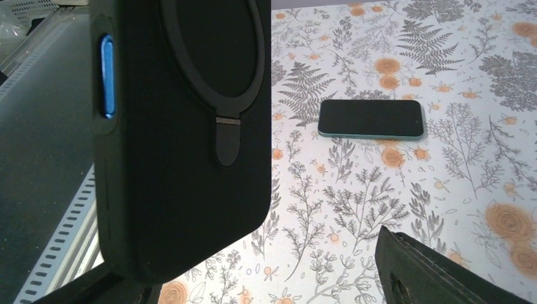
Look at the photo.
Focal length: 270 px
Measured from the camera, the farther of the black phone located at column 370, row 120 and the dark phone located at column 182, row 55 is the black phone.
The longest measurement of the black phone located at column 370, row 120 is around 14.7 cm.
